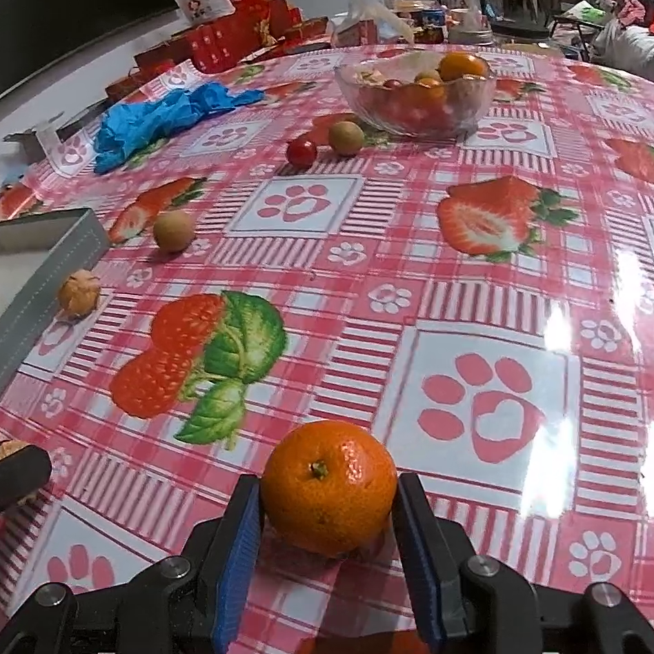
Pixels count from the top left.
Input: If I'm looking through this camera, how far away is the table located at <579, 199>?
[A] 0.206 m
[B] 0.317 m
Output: A
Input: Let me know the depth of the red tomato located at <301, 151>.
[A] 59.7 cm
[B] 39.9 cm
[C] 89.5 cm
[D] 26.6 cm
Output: D
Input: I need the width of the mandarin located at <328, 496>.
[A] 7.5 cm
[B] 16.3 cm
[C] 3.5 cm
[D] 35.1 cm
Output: C
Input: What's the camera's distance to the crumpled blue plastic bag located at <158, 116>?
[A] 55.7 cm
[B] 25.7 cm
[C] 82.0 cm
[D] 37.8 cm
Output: D
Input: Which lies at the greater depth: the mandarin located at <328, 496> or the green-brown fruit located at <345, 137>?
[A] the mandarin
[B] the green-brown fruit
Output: B
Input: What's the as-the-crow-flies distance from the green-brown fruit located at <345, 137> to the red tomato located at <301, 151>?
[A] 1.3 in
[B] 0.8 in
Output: A
